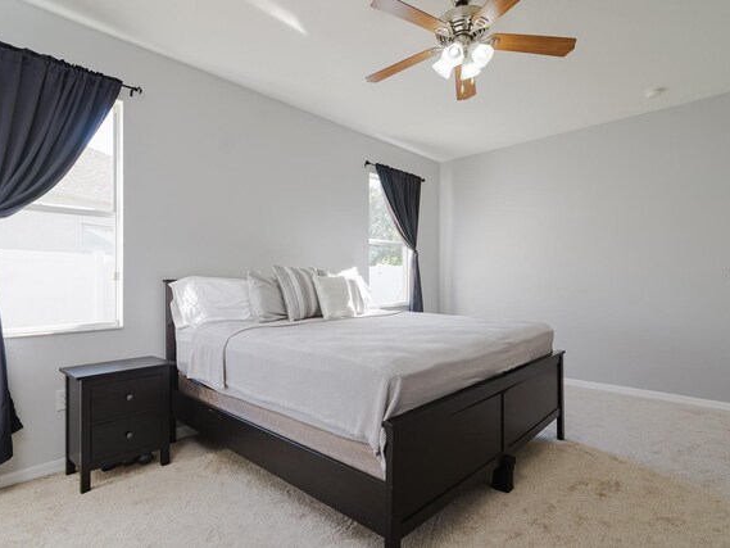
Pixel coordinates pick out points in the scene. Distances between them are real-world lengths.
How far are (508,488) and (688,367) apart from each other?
2.67 metres

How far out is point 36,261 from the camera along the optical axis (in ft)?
7.77

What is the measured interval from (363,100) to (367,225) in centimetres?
131

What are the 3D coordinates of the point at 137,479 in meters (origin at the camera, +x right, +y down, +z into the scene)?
(-1.24, 1.12, 2.21)

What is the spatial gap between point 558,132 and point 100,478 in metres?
4.91

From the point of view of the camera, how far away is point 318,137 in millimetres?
3926

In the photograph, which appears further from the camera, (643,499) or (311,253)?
(311,253)

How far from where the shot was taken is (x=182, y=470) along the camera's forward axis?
233 cm

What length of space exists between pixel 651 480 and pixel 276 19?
3.36 m

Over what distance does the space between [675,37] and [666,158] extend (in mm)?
1499

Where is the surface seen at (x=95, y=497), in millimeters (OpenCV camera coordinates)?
(-1350, 1118, 2036)

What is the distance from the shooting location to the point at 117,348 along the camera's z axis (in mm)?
2609

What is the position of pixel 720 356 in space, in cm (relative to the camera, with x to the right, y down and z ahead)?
(303, 70, 351)

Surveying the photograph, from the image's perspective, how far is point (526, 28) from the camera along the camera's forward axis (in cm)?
251

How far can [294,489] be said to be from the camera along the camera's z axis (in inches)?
83.3

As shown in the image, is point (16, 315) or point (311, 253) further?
point (311, 253)

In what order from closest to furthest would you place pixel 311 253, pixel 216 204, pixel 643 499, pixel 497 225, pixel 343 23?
pixel 643 499, pixel 343 23, pixel 216 204, pixel 311 253, pixel 497 225

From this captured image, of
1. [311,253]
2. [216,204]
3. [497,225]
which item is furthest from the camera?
[497,225]

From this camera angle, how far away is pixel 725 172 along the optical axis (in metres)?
3.51

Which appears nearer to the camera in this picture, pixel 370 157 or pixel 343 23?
pixel 343 23

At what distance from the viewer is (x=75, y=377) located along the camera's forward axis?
208 centimetres

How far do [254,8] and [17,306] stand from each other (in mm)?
2162

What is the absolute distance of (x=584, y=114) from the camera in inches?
154
